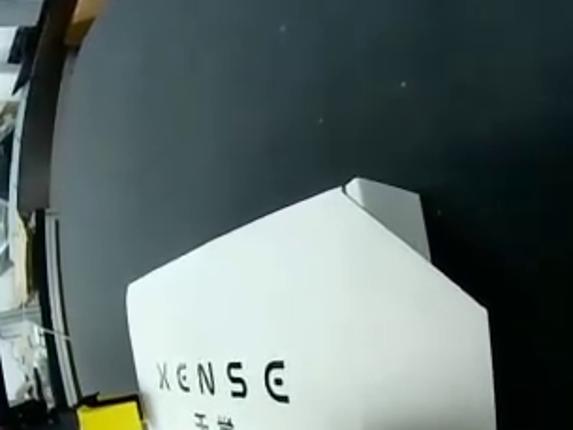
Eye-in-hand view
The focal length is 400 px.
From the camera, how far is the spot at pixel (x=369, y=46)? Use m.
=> 0.17 m
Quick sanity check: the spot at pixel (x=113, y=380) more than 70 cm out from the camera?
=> no
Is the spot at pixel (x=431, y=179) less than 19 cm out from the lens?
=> yes
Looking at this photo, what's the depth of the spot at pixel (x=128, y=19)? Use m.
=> 0.44 m
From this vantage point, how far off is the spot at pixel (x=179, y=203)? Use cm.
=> 28 cm
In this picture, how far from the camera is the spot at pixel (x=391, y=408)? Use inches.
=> 4 in
